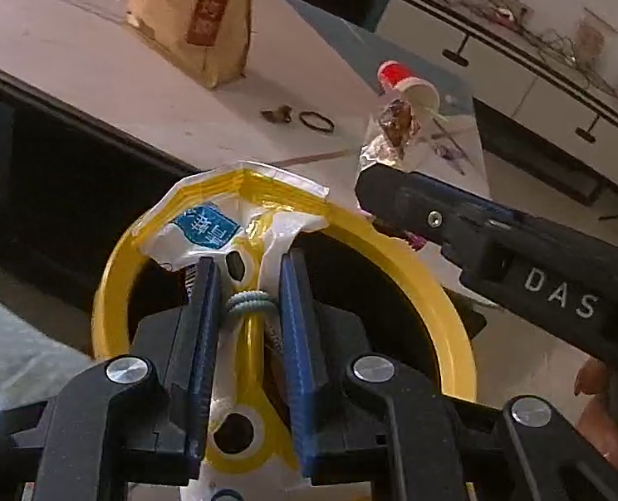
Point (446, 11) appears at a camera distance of 1633 mm.
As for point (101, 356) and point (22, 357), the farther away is point (101, 356).
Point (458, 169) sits 773 mm from the camera.
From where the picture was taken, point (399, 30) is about 1695 mm away.
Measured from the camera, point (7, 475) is 63 mm away.
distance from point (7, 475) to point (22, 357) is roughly 147 mm
